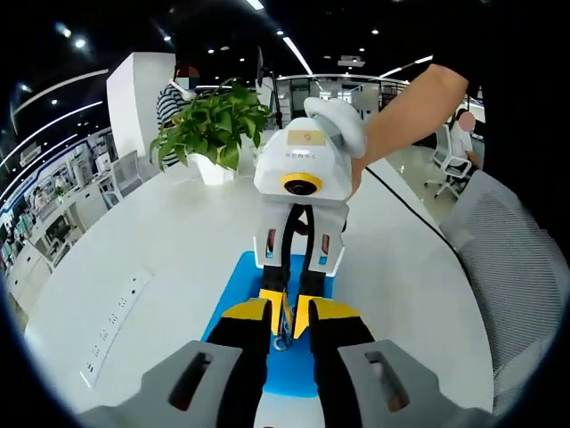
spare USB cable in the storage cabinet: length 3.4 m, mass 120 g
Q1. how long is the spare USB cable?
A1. The spare USB cable is 3.4 m long.

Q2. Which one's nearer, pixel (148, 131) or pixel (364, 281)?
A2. pixel (364, 281)

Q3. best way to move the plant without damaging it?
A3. hold it by the pot, not the leaves

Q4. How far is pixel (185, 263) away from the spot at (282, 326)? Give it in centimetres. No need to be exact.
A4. 24 centimeters

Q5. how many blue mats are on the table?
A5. just one

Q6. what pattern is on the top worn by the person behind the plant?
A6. horizontal stripes

